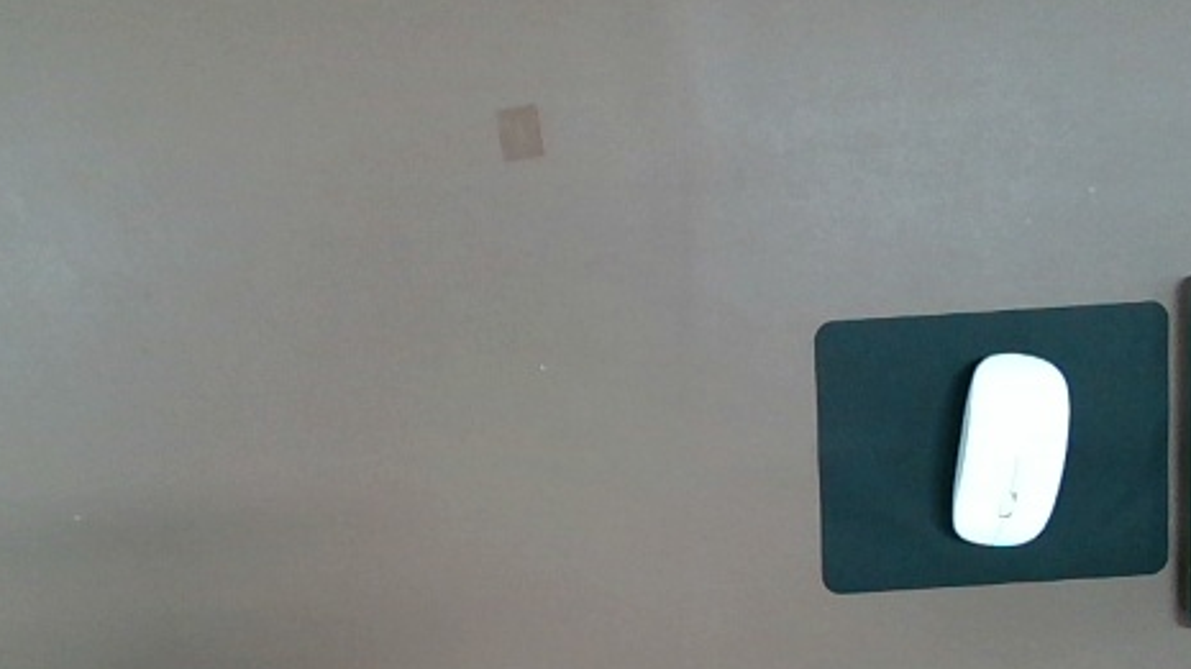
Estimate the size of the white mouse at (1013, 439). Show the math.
Physical span ≈ 11.1 cm
Edge pixels: (999, 544), (1026, 354)
Span in pixels = sqrt((1026 - 999)^2 + (544 - 354)^2) = 192 px
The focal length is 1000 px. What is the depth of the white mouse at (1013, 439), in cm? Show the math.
Distance from the camera = focal length * physical span / span in pixels = 1000 * 11.1 / 192 = 57.8 cm
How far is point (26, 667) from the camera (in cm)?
60.2
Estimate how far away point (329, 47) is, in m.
0.559
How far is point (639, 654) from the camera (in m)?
0.598
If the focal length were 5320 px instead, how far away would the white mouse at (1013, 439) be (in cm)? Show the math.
Distance from the camera = focal length * physical span / span in pixels = 5320 * 11.1 / 192 = 307.6 cm
